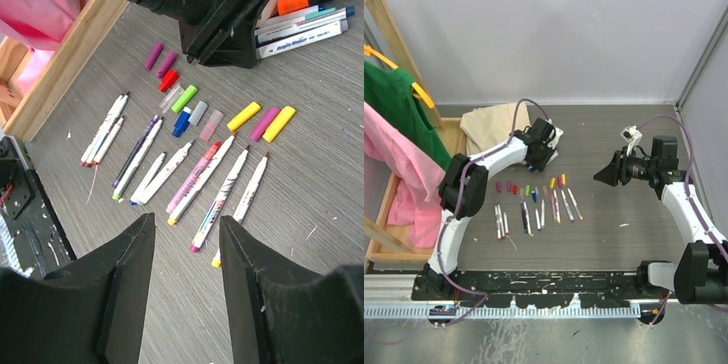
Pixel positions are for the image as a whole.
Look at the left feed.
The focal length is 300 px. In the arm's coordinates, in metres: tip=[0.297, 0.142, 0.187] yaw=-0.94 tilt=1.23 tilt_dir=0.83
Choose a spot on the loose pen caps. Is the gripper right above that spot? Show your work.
Loose pen caps: pixel (243, 116)
Spot straight below the gripper: (275, 250)
Error right in the picture ~ -0.020 m
Error up in the picture ~ 0.149 m
Picture right, in the arm's axes = (cos(yaw), sin(yaw)) = (cos(-0.94), sin(-0.94)) = (0.590, -0.808)
Picture up, in the arm's axes = (-sin(yaw), cos(yaw)) = (0.808, 0.590)
Move = error right * picture right + error up * picture up = -0.020 * (0.590, -0.808) + 0.149 * (0.808, 0.590) = (0.109, 0.104) m
New position = tip + move = (0.297, 0.142) + (0.109, 0.104) = (0.406, 0.246) m
Distance to move = sqrt(0.109**2 + 0.104**2) = 0.151 m
Lined up (within 0.02 m)? 0.151 >= 0.02, so no
